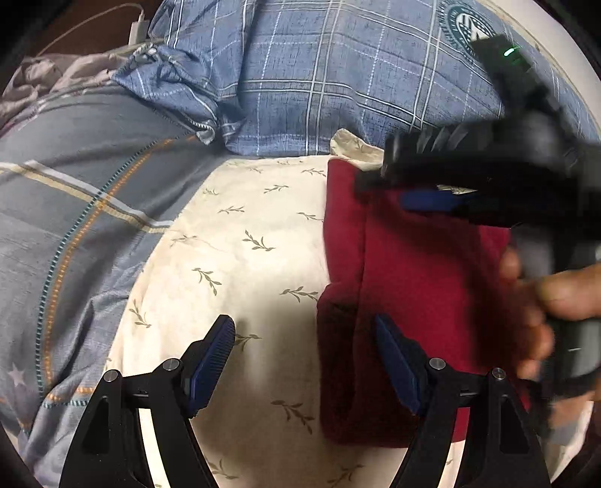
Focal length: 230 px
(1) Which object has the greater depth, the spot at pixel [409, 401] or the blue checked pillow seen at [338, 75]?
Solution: blue checked pillow seen at [338, 75]
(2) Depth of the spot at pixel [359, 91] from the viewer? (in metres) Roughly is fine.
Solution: 0.25
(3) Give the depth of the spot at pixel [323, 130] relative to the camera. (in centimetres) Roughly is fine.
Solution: 29
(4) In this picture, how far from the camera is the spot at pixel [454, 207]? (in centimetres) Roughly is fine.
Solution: 13
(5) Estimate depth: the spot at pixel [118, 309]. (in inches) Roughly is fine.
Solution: 5
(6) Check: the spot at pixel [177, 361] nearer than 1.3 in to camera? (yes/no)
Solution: No.
